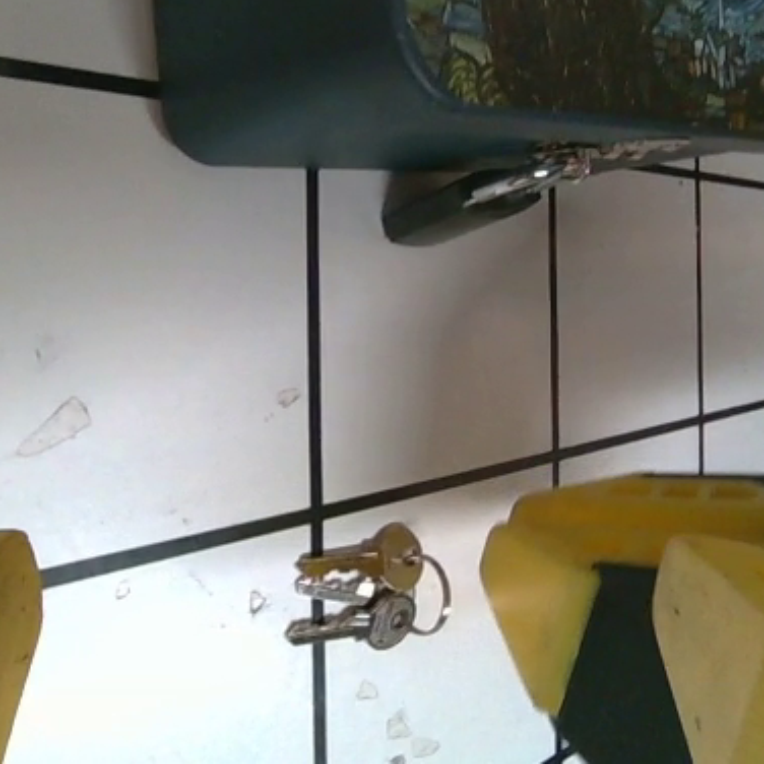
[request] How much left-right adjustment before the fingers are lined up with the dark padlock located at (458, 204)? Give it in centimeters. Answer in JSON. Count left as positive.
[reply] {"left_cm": -2.8}
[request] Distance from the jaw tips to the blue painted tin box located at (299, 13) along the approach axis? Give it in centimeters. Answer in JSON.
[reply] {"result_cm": 6.5}
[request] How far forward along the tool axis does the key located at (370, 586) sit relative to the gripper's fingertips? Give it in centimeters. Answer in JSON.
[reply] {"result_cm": 8.4}
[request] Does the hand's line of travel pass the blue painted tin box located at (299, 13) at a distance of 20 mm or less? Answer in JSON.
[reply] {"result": false}
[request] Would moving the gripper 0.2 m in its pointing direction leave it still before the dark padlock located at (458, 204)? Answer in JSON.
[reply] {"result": false}
